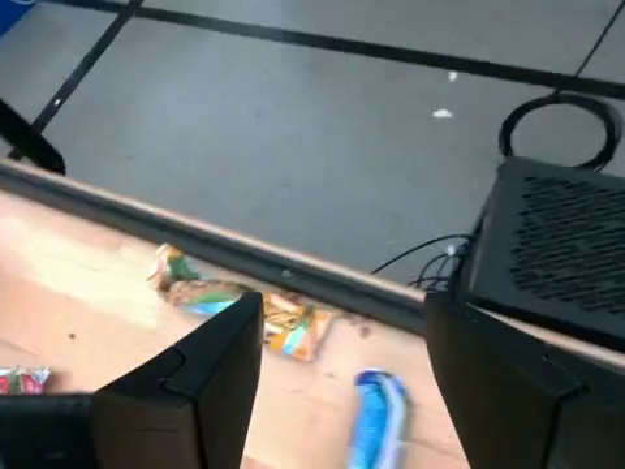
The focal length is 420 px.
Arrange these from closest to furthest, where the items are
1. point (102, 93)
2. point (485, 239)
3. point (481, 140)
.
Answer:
point (485, 239) → point (481, 140) → point (102, 93)

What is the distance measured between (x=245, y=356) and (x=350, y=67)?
1.600m

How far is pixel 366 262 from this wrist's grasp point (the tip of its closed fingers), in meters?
1.117

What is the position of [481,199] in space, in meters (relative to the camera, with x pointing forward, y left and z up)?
(1.254, -0.497, 0.102)

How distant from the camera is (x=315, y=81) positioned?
1.534 meters

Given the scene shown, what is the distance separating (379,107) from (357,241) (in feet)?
1.666

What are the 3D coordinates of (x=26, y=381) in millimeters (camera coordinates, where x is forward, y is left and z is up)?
(289, 202, -103)

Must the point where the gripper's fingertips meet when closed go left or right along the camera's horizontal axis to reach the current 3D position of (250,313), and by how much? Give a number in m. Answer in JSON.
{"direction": "left", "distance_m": 0.021}

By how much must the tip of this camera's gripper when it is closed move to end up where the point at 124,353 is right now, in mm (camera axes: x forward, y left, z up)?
(199, 148, -69)

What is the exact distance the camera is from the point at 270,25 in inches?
66.78

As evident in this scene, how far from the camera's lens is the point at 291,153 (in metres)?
1.409

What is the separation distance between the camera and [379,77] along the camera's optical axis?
4.939 ft

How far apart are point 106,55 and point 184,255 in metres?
1.798

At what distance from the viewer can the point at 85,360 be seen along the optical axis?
1.016ft

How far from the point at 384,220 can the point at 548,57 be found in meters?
0.840

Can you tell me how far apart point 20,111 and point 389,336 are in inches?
76.25

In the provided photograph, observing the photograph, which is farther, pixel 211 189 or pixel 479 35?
pixel 479 35

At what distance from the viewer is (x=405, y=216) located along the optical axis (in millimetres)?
1262

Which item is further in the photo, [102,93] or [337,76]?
[102,93]

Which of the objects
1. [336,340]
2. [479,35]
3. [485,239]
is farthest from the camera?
[479,35]

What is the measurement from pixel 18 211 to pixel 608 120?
124.1 centimetres

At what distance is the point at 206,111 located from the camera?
153.7 cm

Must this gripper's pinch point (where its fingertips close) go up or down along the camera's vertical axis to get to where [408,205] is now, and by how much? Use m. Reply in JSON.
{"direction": "up", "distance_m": 0.107}

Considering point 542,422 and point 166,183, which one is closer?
point 542,422

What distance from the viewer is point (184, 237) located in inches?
12.78

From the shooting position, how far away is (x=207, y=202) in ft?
4.479

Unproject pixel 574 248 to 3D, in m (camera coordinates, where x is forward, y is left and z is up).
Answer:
(0.582, -0.360, -0.019)
